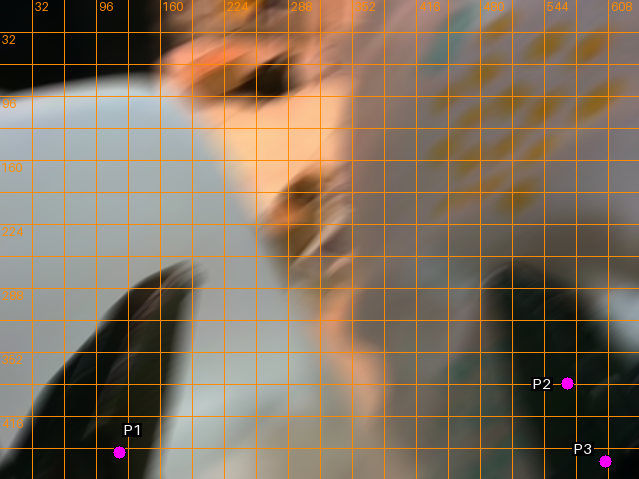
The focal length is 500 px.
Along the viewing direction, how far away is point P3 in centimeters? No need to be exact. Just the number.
7

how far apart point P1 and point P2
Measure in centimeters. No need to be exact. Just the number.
7

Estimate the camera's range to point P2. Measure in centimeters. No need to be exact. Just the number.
8

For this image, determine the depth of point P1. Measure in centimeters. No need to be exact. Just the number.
7

